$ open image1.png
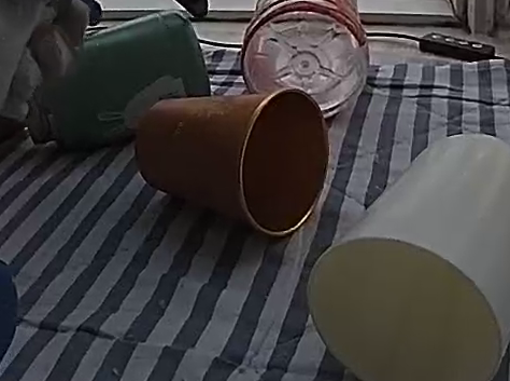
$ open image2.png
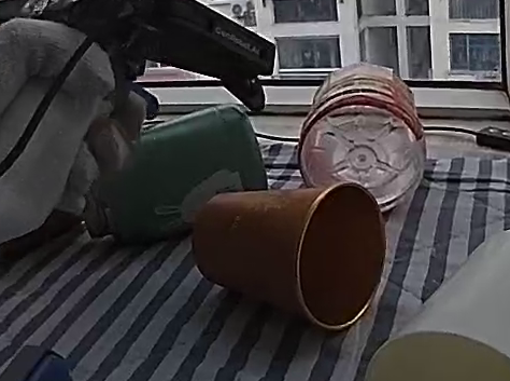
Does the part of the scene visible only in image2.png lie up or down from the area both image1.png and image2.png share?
up
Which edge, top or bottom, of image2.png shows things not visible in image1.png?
top
